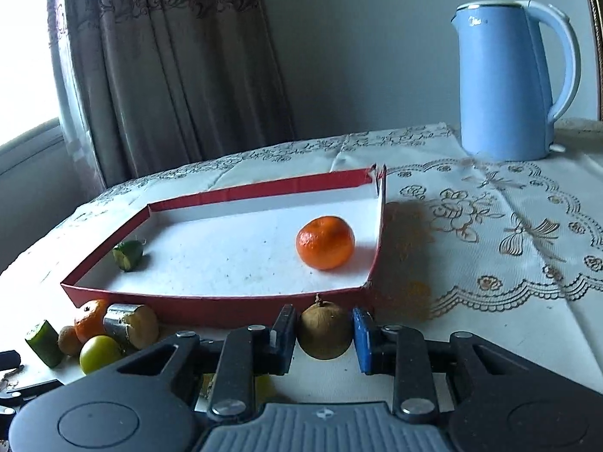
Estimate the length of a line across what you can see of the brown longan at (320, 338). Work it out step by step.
True size ~ 2.2 cm
Edges: (312, 357), (337, 305)
Apparent size = sqrt((337 - 312)**2 + (357 - 305)**2) = 58 px
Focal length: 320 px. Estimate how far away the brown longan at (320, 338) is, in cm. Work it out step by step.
Depth = focal length * true size / apparent size = 320 * 2.2 / 58 = 12.1 cm
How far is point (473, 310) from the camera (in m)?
0.183
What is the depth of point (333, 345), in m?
0.115
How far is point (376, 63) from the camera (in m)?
1.042
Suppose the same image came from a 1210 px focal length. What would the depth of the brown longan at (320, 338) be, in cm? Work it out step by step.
Depth = focal length * true size / apparent size = 1210 * 2.2 / 58 = 45.9 cm
